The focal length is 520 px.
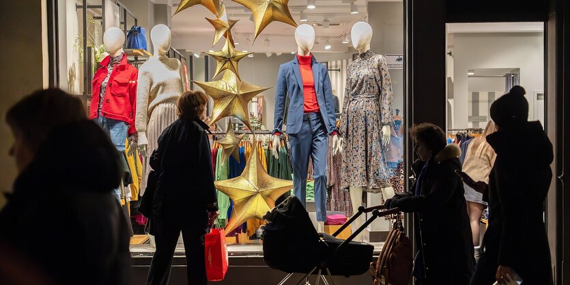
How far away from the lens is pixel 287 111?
4836mm

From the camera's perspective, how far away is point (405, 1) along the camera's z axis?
436 centimetres

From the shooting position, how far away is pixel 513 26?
439cm

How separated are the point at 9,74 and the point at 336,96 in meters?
2.85

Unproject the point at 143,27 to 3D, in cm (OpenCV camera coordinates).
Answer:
(-137, -112, 509)

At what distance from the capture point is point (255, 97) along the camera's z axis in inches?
196

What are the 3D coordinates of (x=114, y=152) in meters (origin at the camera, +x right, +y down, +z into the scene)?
(-0.46, 0.03, 1.42)

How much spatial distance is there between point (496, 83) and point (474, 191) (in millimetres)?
941

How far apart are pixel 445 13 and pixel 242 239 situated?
2.73 metres

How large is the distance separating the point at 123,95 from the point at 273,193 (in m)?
1.64

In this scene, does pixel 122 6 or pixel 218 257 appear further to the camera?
pixel 122 6

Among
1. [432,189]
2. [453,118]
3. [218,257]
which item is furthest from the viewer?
[453,118]

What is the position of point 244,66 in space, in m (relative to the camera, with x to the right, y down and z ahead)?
(-0.39, -0.72, 4.94)

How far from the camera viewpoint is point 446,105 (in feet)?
13.9

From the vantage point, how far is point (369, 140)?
4.84m

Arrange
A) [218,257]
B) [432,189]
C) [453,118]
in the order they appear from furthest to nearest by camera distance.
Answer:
[453,118]
[218,257]
[432,189]

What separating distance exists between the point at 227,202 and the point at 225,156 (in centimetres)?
47

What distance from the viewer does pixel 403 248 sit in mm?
3230

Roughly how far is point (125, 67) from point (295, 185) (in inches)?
75.1

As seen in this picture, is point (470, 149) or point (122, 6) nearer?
point (470, 149)

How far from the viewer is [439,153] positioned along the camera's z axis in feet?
10.1

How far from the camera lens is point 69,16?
4.70m
